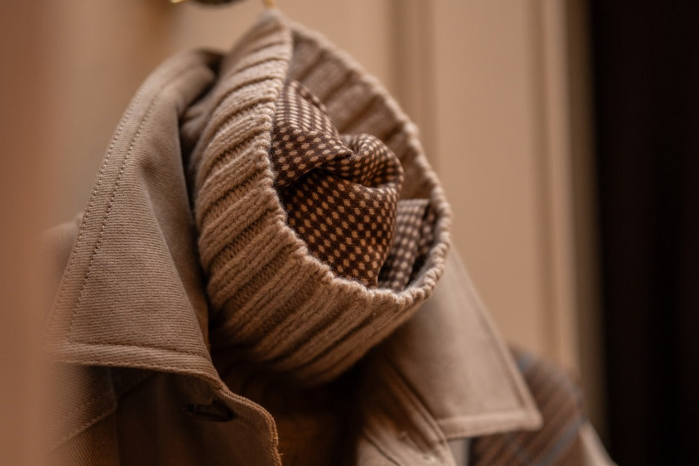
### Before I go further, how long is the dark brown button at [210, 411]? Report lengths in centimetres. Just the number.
2.0

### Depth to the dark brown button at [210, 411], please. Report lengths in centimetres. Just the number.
41.1

